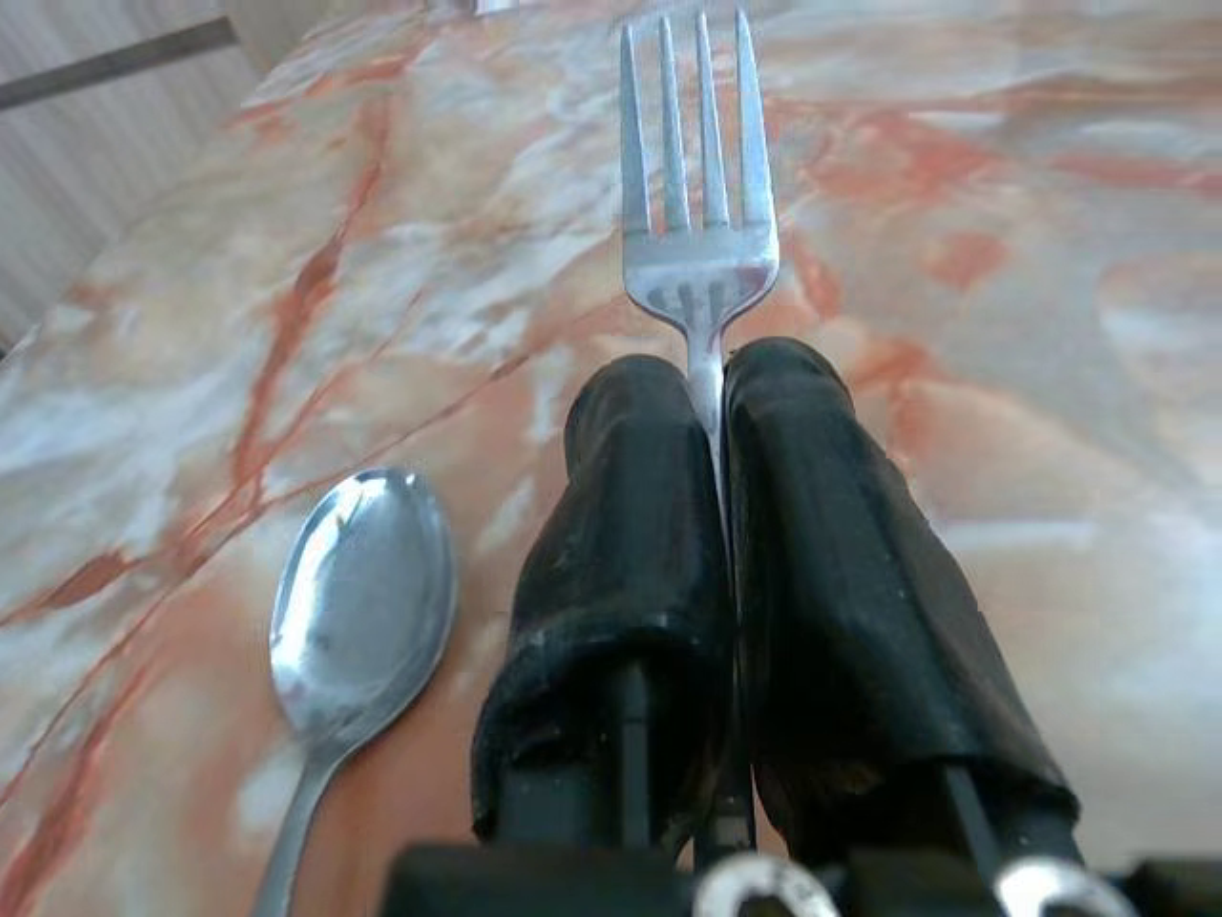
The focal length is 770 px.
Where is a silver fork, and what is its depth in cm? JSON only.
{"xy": [694, 277], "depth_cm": 12.0}
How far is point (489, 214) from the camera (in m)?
0.292
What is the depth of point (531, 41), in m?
0.437
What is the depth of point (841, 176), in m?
0.253
